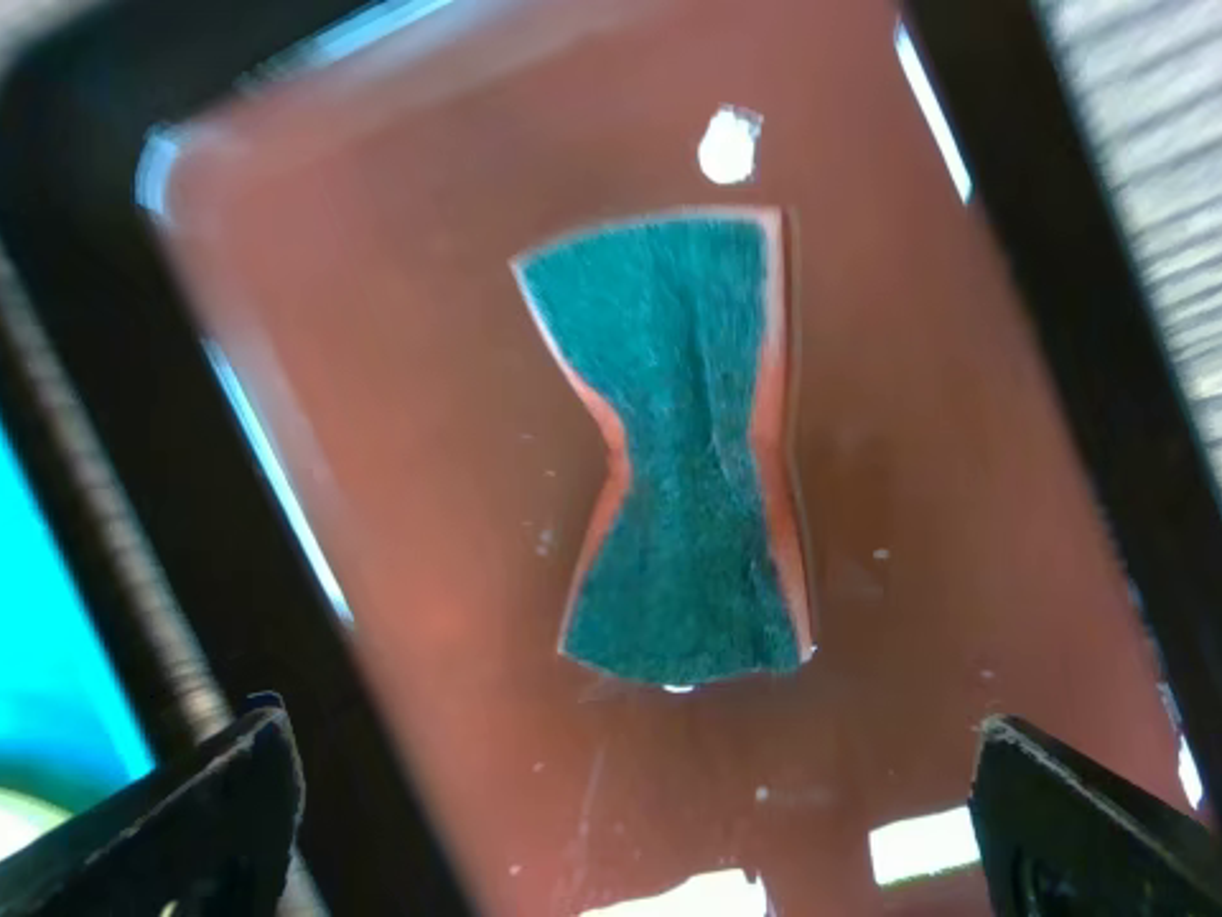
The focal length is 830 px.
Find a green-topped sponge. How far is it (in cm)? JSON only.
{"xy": [681, 459], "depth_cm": 15.7}
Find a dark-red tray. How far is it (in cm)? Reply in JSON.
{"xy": [943, 510], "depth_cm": 18.0}
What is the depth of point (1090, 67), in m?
0.17
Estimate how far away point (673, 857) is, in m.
0.20
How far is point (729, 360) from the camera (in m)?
0.15
